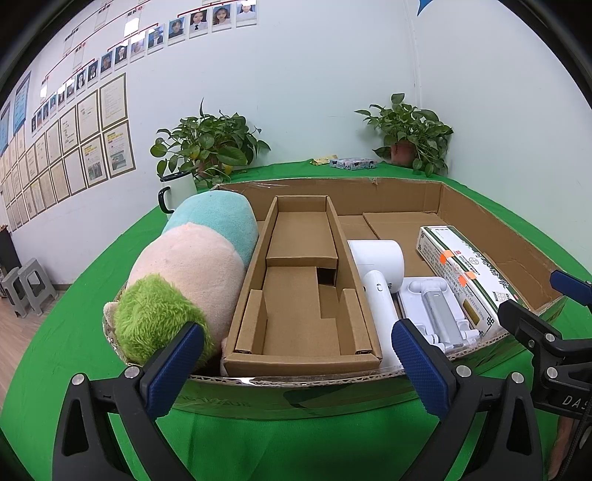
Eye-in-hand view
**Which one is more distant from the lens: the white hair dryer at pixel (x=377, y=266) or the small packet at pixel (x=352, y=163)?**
Probably the small packet.

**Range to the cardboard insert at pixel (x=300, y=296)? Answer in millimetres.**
174 mm, roughly.

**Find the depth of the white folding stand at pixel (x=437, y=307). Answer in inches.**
Maybe 6.7 in.

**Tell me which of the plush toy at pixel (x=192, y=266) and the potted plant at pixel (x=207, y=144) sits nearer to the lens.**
Closer: the plush toy

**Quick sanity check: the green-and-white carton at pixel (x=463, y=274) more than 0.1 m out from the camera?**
Yes.

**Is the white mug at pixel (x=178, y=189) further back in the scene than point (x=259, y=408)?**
Yes.

